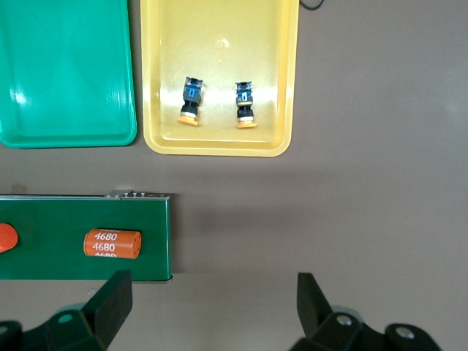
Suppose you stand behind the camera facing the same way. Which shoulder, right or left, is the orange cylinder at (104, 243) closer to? Left.
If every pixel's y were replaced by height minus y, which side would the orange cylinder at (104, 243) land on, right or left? Left.
